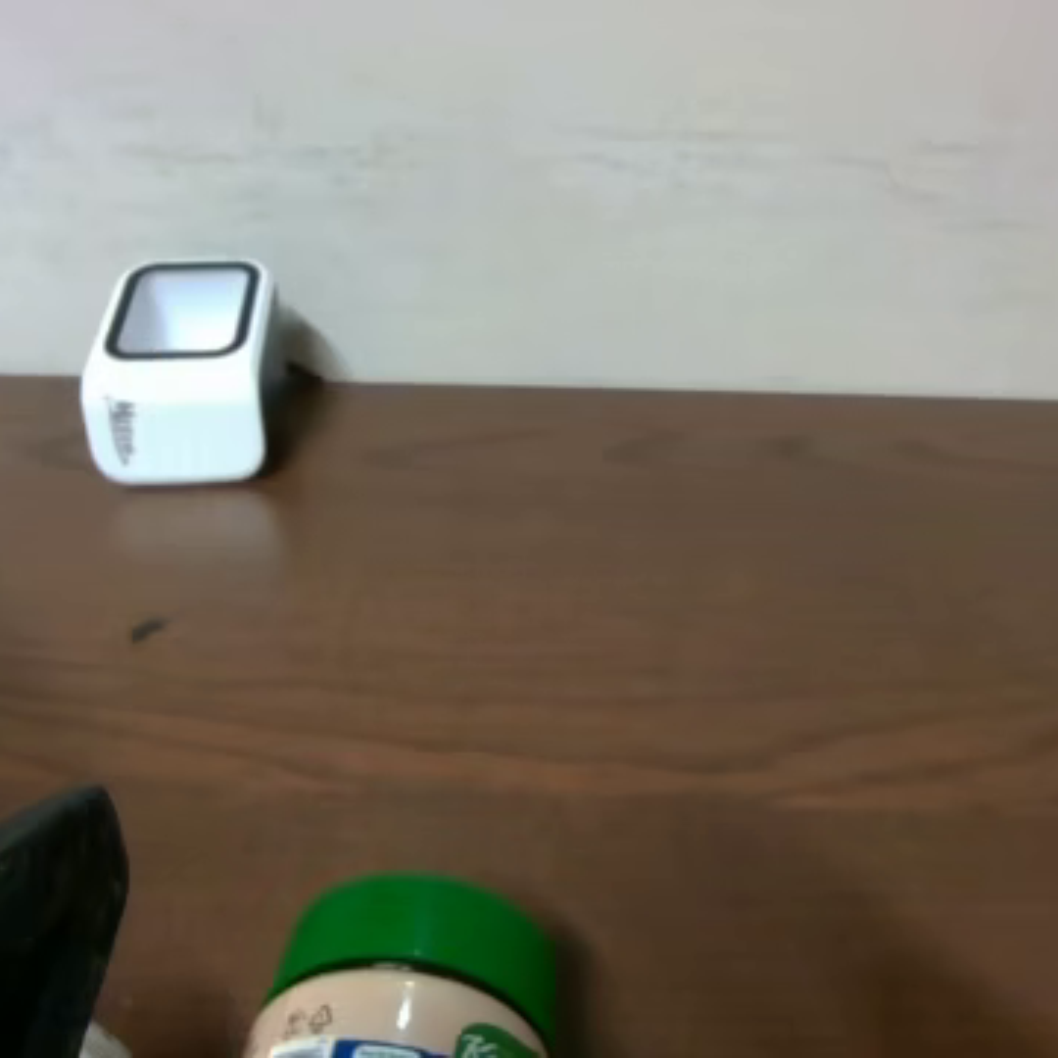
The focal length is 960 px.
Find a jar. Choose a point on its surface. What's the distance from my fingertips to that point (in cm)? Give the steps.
Where the fingertips would meet: pixel (591, 875), depth ≈ 9.5 cm
Jar: pixel (415, 974), depth ≈ 19.4 cm
Ahead = object depth − fingertip depth = 19.4 − 9.5 = 9.9 cm
Right of the fingertips ≈ -3.6 cm
Down from the fingertips ≈ 5.7 cm
Total distance = √(ahead² + right² + down²) = √(9.9² + (-3.6)² + 5.7²) = 12.0 cm
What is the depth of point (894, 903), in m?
0.287
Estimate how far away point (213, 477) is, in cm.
50.2
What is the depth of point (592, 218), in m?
0.565
